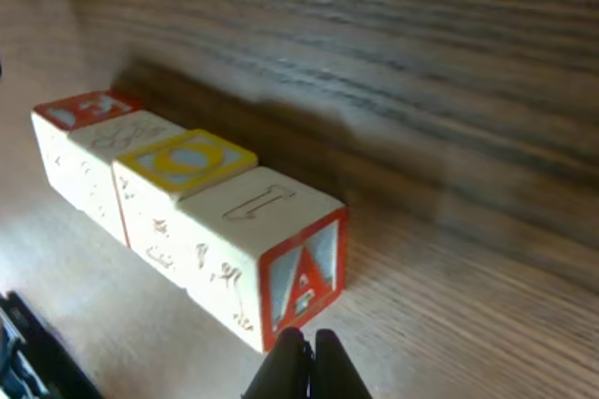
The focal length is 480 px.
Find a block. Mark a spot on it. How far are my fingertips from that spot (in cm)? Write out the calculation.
Where the fingertips would meet: at (304, 352), depth ≈ 9.5 cm
Block: at (262, 225), depth ≈ 10.9 cm
Ahead = object depth − fingertip depth = 10.9 − 9.5 = 1.4 cm
Right of the fingertips ≈ -1.0 cm
Down from the fingertips ≈ -2.4 cm
Distance = √(ahead² + right² + down²) = √(1.4² + (-1.0)² + (-2.4)²) = 3.0 cm
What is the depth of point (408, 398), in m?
0.127
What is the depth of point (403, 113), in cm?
9.8
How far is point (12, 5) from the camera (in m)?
0.235
